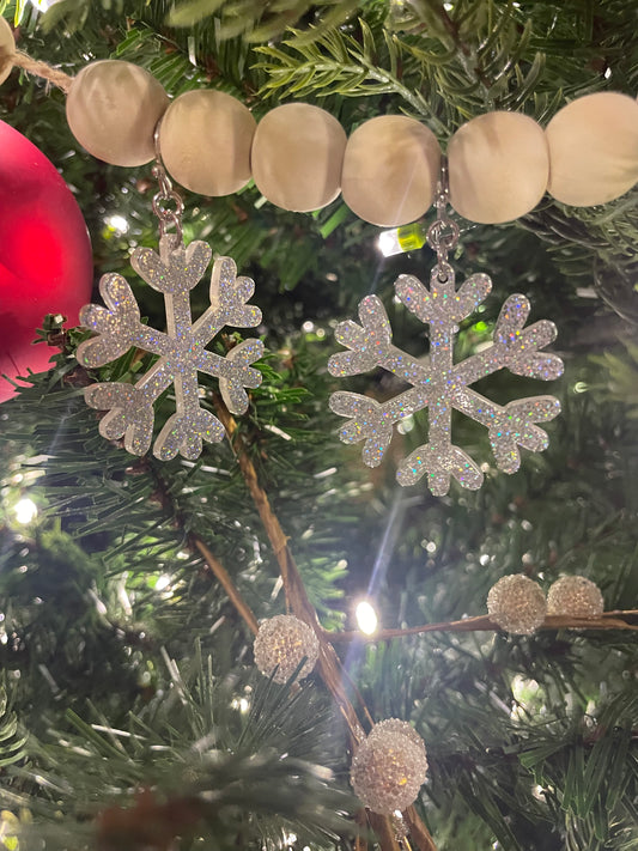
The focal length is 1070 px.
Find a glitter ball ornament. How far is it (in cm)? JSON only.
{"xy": [389, 767], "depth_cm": 17.3}
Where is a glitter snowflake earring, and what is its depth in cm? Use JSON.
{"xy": [445, 374], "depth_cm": 19.3}
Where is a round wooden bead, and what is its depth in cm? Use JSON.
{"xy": [390, 170], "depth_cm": 17.4}
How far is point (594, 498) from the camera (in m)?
0.26
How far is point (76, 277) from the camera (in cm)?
19.4
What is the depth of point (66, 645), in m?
0.25
